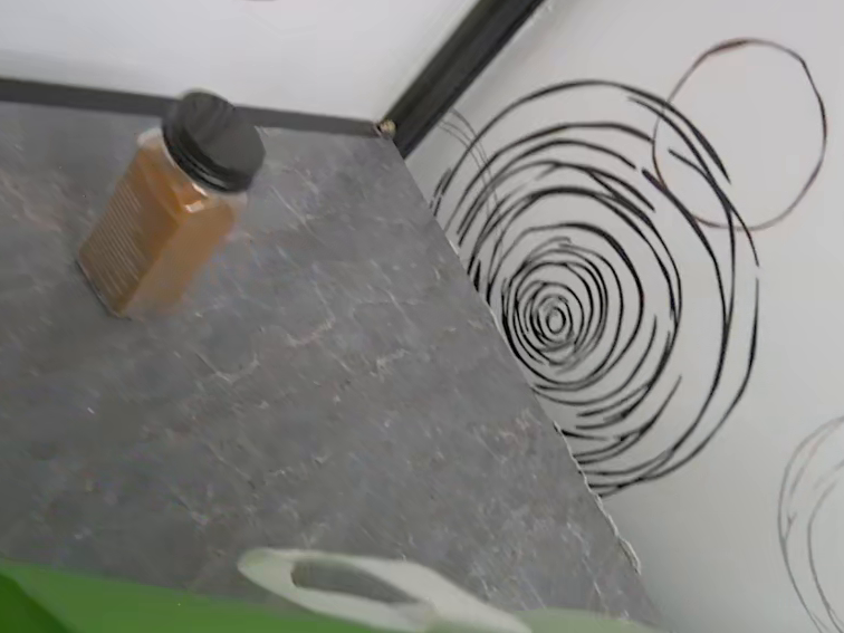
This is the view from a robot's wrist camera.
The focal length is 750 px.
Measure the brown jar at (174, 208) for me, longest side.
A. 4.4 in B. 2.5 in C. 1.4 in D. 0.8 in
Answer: A.
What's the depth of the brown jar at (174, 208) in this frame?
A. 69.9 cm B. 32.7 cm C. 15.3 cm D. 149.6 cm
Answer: B.
